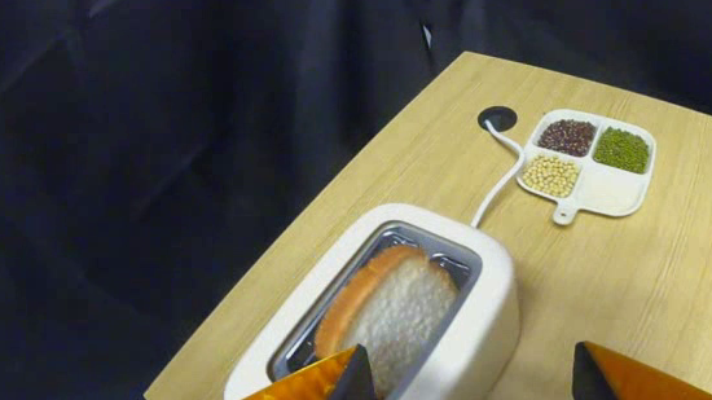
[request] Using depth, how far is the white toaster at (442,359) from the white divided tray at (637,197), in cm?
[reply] about 32.7 cm
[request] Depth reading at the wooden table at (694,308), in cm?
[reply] about 30.0 cm
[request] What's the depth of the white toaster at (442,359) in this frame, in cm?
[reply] about 21.4 cm
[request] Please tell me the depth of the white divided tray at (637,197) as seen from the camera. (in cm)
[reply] about 38.6 cm
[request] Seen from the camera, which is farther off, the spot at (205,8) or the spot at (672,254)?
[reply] the spot at (205,8)
